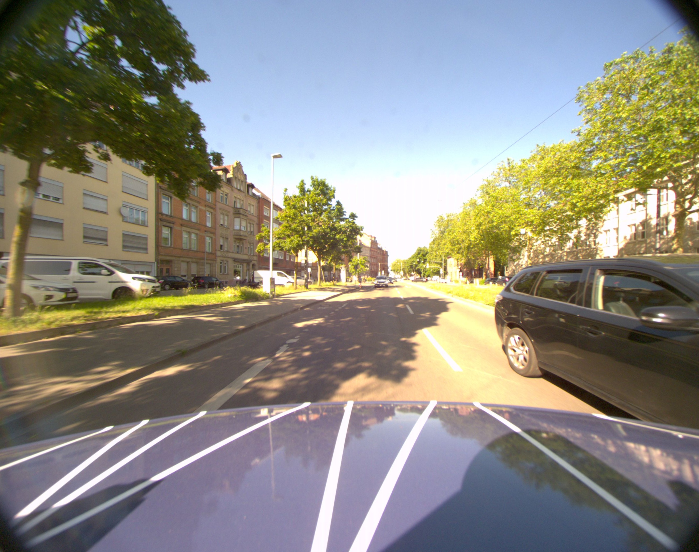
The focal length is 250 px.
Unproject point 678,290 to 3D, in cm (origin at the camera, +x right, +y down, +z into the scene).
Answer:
(341, 12, 256)

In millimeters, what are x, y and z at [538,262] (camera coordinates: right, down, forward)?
(35773, -3055, 46722)

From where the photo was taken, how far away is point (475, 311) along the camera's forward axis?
1158 centimetres

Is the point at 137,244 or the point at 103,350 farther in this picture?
the point at 137,244

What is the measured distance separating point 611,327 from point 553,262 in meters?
52.5

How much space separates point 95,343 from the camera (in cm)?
544

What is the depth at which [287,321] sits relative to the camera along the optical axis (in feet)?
30.6

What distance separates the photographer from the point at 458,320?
9.43 m

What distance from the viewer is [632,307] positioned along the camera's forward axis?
3.03m

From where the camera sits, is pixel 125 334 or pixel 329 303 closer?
pixel 125 334

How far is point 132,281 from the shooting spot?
10.3 m

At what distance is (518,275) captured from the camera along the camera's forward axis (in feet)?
163

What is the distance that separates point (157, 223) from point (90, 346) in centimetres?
2667

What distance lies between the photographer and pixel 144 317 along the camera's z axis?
746 centimetres

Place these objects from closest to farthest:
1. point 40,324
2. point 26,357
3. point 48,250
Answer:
point 26,357 < point 40,324 < point 48,250

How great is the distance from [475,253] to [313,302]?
5045cm

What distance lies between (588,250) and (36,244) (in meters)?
59.2

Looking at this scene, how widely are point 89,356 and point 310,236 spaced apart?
49.2ft

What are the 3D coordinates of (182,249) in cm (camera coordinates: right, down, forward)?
(-2006, -352, 2922)

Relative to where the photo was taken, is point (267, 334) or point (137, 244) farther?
point (137, 244)

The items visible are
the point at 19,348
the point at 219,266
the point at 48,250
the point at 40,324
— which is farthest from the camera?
the point at 219,266

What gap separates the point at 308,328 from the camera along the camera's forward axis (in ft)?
26.6

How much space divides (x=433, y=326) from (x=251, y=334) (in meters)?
5.91
